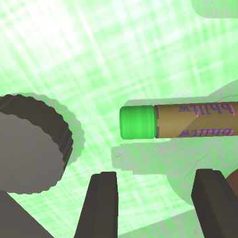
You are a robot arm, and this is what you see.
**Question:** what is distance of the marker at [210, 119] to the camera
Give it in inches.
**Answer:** 3 inches

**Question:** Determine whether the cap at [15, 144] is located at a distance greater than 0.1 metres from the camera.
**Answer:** No

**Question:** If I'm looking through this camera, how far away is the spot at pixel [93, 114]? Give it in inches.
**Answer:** 3 inches

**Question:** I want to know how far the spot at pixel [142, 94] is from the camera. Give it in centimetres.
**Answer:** 8 centimetres

